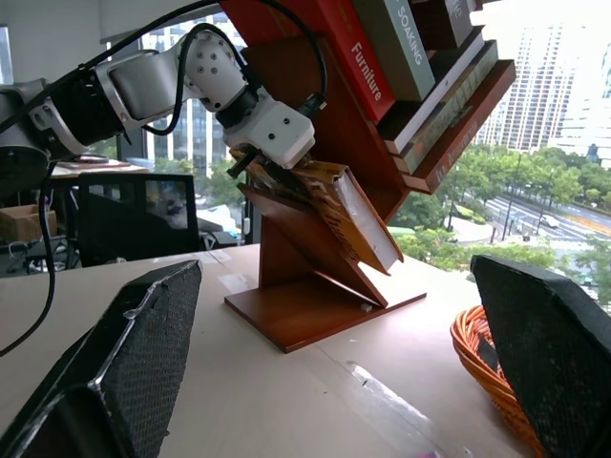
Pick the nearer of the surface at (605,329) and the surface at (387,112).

surface at (605,329)

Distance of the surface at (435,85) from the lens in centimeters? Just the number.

41.0

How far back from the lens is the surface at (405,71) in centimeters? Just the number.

37.4

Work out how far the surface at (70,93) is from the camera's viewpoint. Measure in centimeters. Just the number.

30.7

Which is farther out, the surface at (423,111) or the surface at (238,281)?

surface at (238,281)

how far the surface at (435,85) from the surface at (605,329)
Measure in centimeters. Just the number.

40.1

